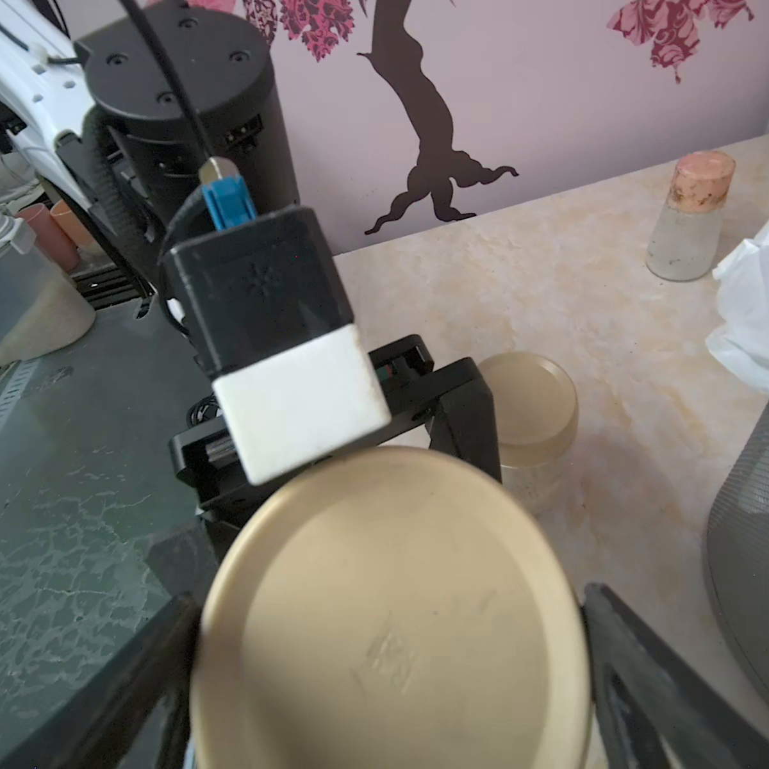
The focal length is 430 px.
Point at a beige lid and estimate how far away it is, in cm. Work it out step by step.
Pixel: (394, 636)
Opposite edges: (205, 607), (577, 607)
Size in pixels = 577 − 205 = 372 px
Physical size ≈ 7.9 cm
Distance = focal length × physical size ÷ size in pixels = 430 × 7.9 ÷ 372 = 9.1 cm
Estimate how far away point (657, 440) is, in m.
0.383
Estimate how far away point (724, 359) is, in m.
0.208
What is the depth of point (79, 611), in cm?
40.8
